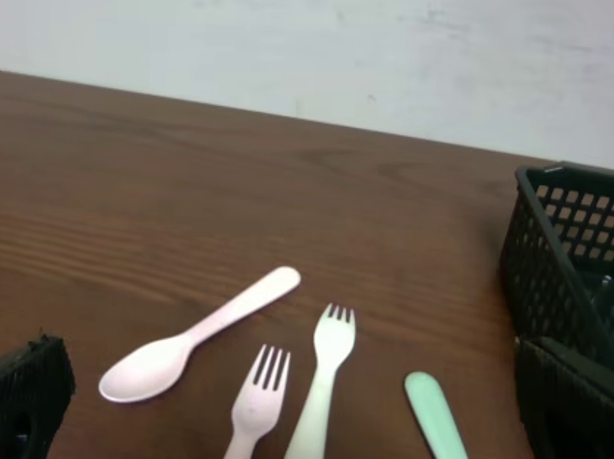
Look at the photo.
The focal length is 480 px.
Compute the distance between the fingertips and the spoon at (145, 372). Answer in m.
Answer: 0.208
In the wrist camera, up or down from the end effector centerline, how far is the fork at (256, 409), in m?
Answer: down 0.152
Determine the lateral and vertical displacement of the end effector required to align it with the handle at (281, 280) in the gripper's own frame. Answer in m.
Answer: left 0.004; down 0.141
